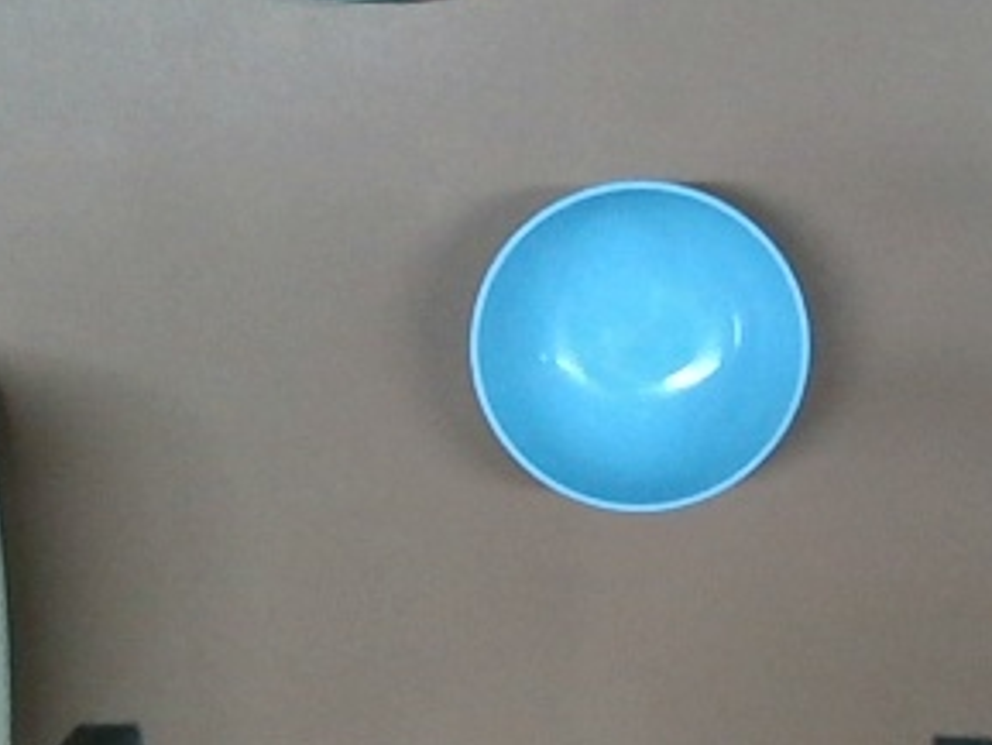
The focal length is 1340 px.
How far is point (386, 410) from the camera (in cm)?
59.8
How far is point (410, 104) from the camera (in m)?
0.57
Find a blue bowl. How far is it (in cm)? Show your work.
Location: (636, 310)
Edges: (471, 346), (808, 346)
Apparent span = 808 - 471 = 337 px
True span ≈ 13.8 cm
Depth = focal length · true span / apparent span = 1340 · 13.8 / 337 = 54.9 cm
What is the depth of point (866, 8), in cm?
55.6
